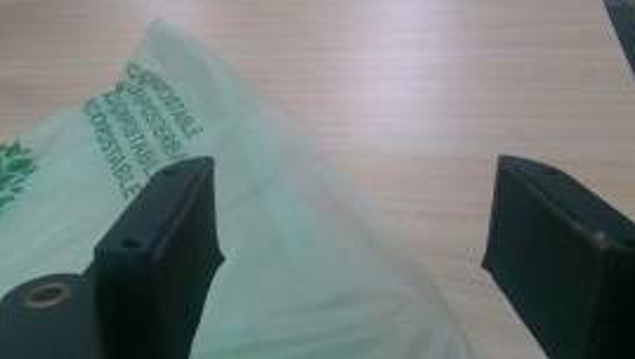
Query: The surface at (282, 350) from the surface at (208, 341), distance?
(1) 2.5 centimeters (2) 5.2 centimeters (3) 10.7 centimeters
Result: 1
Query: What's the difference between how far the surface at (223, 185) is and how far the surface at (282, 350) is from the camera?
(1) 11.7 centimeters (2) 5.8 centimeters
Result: 2
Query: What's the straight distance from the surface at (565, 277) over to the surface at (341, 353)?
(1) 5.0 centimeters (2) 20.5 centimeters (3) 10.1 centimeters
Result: 3
